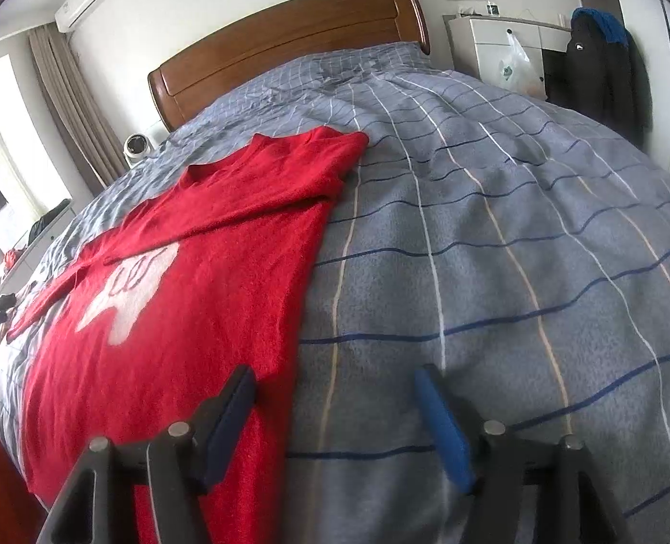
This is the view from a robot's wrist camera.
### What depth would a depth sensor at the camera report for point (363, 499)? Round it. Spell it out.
three inches

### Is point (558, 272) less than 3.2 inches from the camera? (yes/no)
no

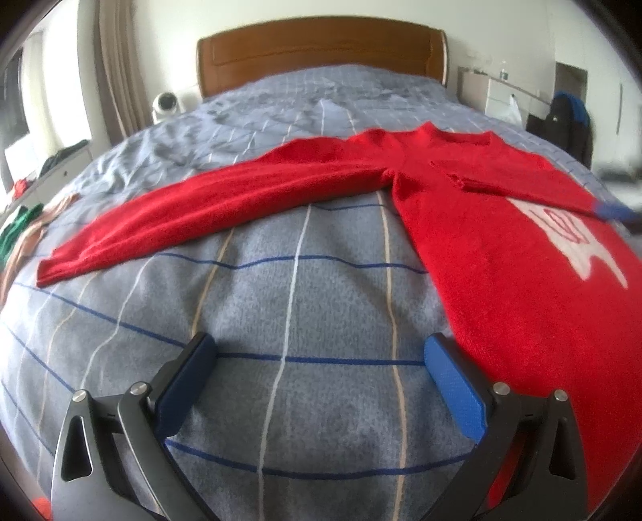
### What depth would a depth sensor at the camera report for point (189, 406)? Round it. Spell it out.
three inches

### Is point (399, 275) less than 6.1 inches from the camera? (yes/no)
yes

